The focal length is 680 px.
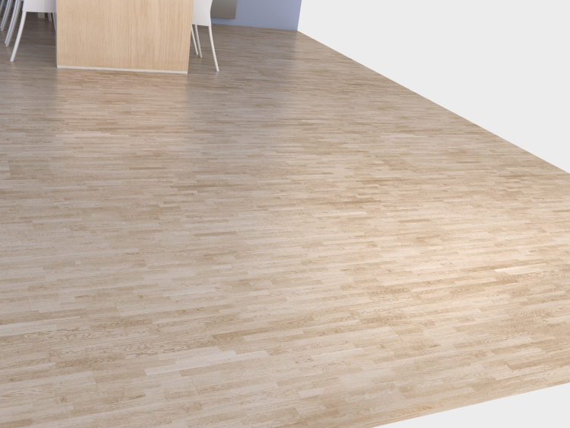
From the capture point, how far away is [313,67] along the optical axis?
6.51 m

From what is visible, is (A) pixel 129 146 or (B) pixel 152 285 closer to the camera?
(B) pixel 152 285

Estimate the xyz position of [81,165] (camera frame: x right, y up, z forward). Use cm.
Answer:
(-104, 24, 351)

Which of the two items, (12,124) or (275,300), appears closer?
(275,300)

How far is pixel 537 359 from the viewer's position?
2450 mm

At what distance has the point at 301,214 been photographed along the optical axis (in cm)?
334

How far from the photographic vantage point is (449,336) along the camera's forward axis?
2.51 m

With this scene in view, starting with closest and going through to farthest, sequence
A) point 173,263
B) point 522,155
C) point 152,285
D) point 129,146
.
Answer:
point 152,285, point 173,263, point 129,146, point 522,155

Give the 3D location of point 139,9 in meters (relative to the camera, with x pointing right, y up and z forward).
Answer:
(-1.10, 1.55, 5.20)

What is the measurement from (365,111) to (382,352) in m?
3.22

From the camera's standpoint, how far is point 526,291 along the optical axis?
2931 mm

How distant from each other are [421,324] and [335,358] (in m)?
0.45

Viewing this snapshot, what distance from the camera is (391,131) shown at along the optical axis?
4.90 meters

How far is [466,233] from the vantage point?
3408 mm

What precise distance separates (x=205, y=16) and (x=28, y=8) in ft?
4.39

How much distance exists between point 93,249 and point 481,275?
1681 millimetres

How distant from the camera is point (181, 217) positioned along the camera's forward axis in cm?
312

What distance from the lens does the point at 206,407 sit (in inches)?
78.3

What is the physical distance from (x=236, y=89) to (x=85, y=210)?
2533mm

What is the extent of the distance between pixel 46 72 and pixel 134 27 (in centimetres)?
74

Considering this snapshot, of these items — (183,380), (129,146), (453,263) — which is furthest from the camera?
(129,146)

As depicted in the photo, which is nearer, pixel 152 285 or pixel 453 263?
pixel 152 285

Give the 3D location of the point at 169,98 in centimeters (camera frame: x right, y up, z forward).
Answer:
(-82, 82, 485)
